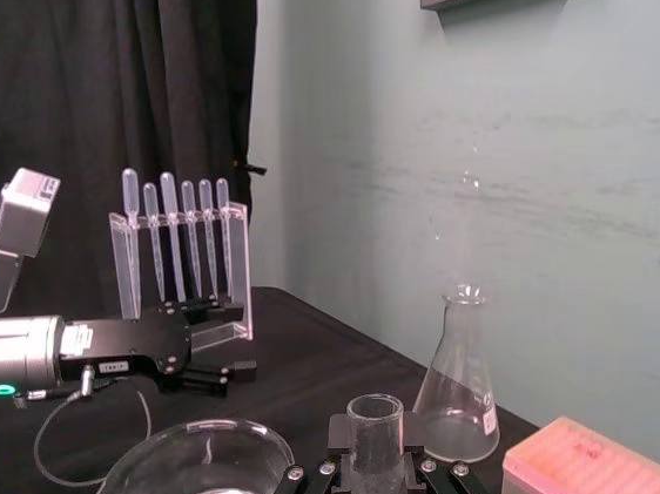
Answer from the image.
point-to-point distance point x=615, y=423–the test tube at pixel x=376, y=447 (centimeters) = 67
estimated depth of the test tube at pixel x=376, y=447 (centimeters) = 14
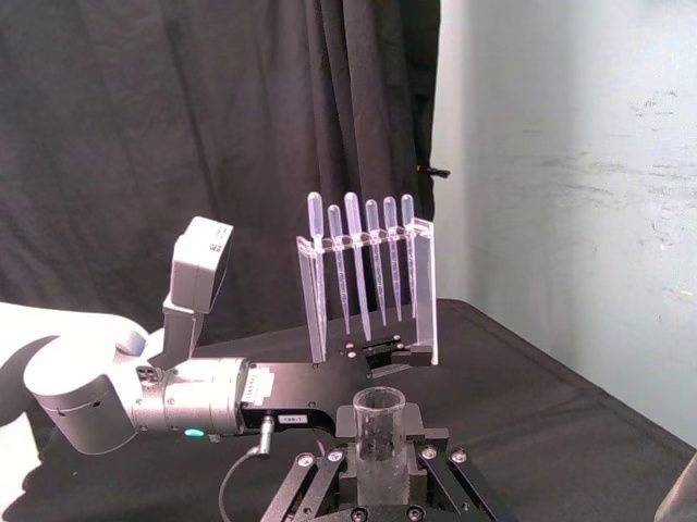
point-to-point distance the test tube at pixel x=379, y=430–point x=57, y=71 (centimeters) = 119
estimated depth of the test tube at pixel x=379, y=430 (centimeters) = 14
